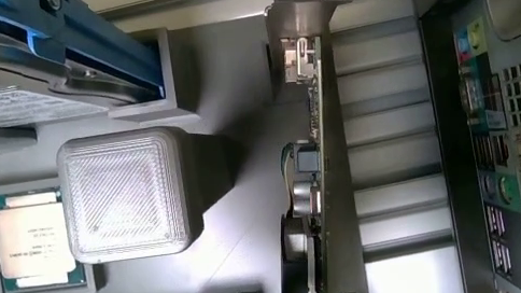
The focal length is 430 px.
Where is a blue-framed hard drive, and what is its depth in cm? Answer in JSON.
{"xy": [20, 46], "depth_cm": 10.7}
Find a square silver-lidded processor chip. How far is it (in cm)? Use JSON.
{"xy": [32, 245], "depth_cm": 22.2}
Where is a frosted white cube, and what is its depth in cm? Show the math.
Location: (130, 196)
Edges: (143, 129), (159, 256)
Apparent size = √((159 − 143)² + (256 − 129)²) = 128 px
Physical size ≈ 2.7 cm
Distance from the camera = focal length × physical size ÷ apparent size = 430 × 2.7 ÷ 128 = 9.1 cm
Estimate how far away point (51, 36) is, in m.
0.110
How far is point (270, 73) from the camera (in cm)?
23.0
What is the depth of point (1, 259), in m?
0.223
